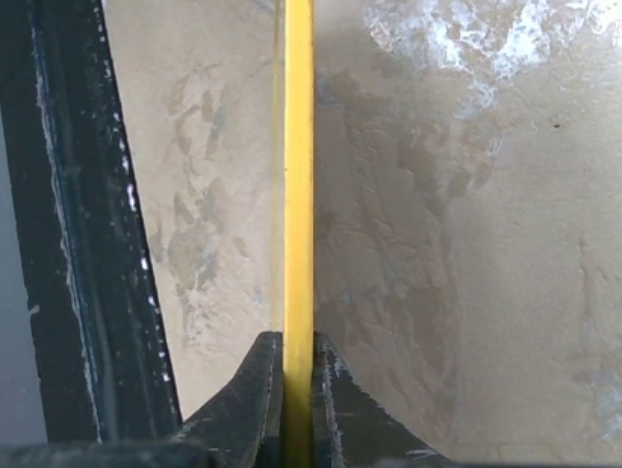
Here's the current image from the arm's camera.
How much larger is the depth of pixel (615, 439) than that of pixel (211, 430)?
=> 15.6 cm.
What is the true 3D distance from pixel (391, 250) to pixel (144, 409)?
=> 18.3 cm.
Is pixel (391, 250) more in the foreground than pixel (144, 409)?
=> Yes.
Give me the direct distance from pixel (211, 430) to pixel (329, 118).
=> 25.4 cm.
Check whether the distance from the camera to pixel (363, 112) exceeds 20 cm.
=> Yes.
